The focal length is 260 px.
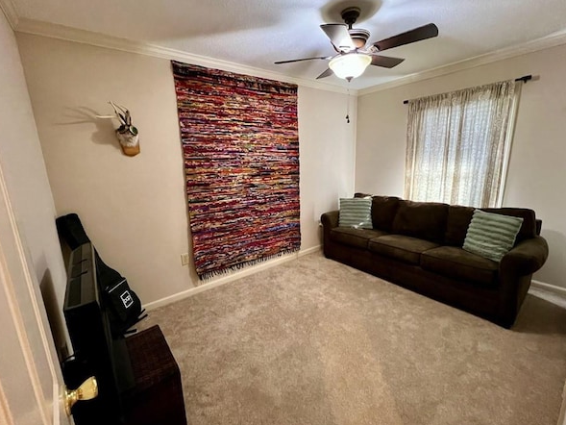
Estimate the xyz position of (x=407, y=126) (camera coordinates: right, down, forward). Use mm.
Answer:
(1708, -1182, 3544)

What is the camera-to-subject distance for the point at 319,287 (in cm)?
288

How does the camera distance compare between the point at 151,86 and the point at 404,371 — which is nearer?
the point at 404,371

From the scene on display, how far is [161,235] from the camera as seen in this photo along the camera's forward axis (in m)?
2.57

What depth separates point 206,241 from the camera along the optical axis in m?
2.80

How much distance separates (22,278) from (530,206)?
149 inches

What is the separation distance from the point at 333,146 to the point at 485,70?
189 centimetres

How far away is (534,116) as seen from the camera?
8.43ft

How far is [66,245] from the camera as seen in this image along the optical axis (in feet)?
6.93

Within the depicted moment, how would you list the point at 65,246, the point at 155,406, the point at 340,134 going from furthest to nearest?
the point at 340,134, the point at 65,246, the point at 155,406

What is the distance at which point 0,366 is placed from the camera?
0.35 meters

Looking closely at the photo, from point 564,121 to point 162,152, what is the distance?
149 inches

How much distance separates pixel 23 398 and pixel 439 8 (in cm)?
272

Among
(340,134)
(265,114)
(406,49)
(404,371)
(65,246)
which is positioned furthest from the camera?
(340,134)

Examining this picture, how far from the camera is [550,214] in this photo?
260 centimetres

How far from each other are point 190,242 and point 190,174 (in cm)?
72

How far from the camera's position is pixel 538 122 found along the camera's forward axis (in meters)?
2.56

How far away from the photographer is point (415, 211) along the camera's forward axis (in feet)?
10.5

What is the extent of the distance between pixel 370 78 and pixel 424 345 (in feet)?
10.4

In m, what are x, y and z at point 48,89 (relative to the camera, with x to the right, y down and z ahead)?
(-1.75, -0.92, 1.90)

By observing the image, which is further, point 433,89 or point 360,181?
point 360,181

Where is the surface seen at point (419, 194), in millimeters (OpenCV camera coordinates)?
(1846, -245, 3527)

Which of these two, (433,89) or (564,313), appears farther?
(433,89)
